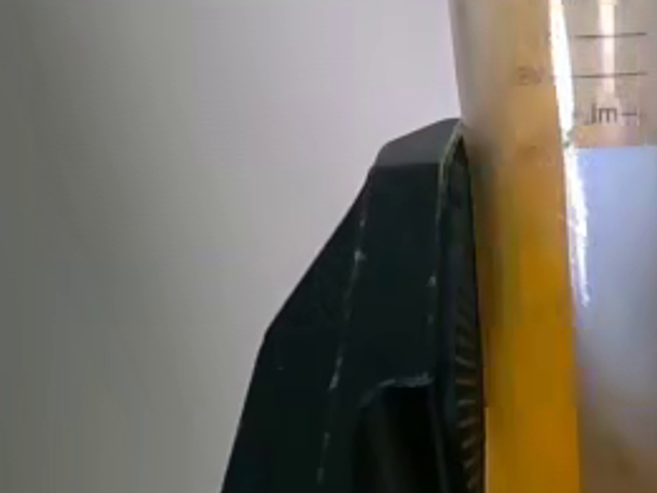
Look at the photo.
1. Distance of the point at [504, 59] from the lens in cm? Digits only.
8.6
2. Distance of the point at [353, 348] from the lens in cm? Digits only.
6.9
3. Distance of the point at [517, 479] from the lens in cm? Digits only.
8.8
